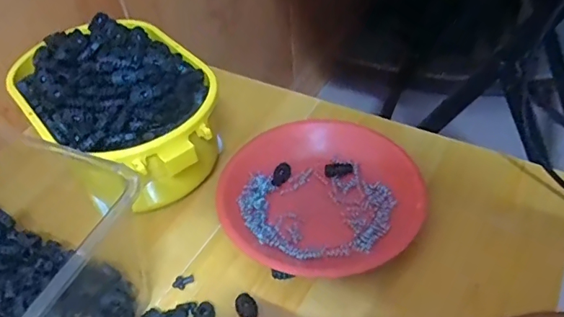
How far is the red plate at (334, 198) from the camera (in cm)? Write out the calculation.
Edge pixels: (216, 198), (426, 198)
True size ≈ 20.9 cm
Apparent size = 426 − 216 = 210 px
Focal length ≈ 490 px
Depth = focal length × true size ÷ apparent size = 490 × 20.9 ÷ 210 = 48.8 cm
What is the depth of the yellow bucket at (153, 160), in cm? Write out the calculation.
Edge pixels: (33, 46), (203, 181)
True size ≈ 22.5 cm
Apparent size = √((203 − 33)² + (181 − 46)²) = 217 px
Depth = focal length × true size ÷ apparent size = 490 × 22.5 ÷ 217 = 50.8 cm
